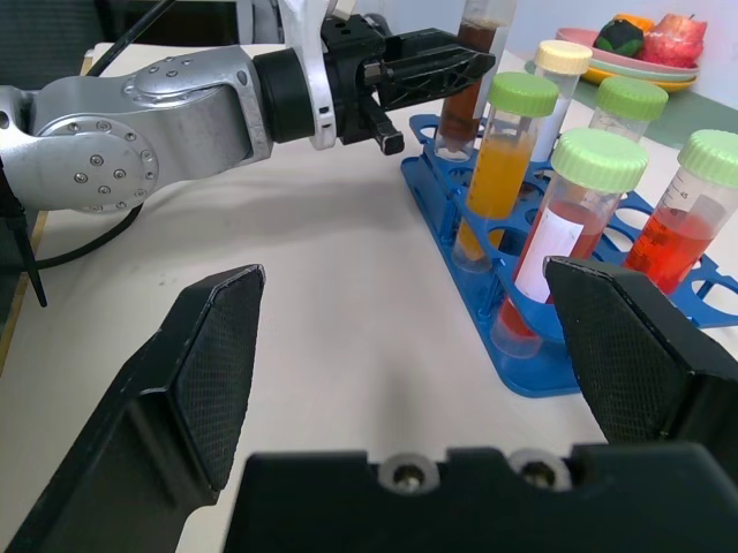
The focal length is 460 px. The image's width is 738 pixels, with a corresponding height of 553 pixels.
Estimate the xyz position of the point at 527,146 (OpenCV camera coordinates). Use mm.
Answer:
(85, -66, 239)

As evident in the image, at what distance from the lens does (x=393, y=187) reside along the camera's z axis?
1.231 ft

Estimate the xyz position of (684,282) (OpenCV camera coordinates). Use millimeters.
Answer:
(169, 5, 240)

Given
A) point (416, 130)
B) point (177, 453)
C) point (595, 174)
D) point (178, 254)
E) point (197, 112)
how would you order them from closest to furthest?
point (177, 453)
point (595, 174)
point (197, 112)
point (178, 254)
point (416, 130)

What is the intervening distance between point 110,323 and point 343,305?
12.5cm

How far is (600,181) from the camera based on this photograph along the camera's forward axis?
0.566 ft

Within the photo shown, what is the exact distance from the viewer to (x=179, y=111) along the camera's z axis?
0.720 feet

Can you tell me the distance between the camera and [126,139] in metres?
0.217

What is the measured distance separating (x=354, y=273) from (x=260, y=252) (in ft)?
0.206

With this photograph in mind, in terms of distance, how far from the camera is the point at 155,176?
0.774 ft

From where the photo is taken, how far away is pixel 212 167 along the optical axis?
0.813 ft

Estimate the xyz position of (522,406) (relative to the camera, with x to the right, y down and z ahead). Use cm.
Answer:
(7.9, 6.6, 22.7)

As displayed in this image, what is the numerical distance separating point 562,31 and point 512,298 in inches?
26.87

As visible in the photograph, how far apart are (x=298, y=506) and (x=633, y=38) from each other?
767 millimetres

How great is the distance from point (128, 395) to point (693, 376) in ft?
0.247

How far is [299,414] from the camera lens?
0.211m

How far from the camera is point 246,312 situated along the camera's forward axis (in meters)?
0.090

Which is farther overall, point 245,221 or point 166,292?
point 245,221

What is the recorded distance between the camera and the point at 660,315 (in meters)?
0.071

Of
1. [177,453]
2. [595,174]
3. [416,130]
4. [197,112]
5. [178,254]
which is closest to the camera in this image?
[177,453]

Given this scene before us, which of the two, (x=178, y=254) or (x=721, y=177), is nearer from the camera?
(x=721, y=177)

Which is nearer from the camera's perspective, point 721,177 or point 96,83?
point 721,177

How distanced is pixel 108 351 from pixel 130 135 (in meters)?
0.107
